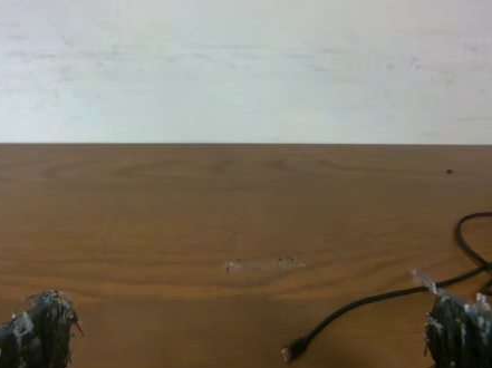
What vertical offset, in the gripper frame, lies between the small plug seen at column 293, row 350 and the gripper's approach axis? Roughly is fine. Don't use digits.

down six inches

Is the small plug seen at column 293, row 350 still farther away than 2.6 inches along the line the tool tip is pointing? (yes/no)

yes

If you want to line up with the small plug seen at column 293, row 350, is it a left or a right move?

right

